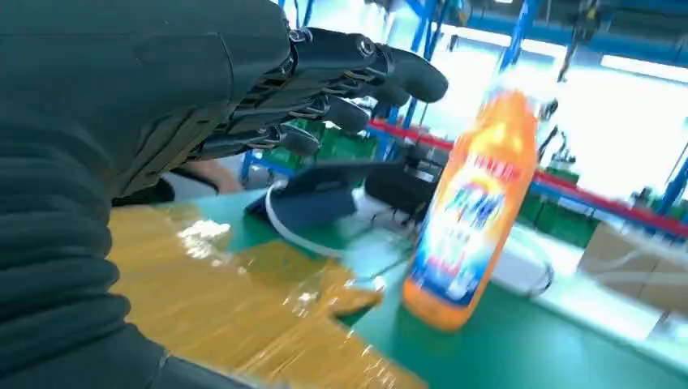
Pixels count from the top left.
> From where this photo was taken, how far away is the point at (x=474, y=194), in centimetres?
about 36.1 centimetres
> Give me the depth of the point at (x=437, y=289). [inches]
about 15.0 inches
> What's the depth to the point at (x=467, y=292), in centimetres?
about 37.8 centimetres
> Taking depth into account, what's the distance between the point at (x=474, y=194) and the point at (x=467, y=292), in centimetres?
about 10.9 centimetres
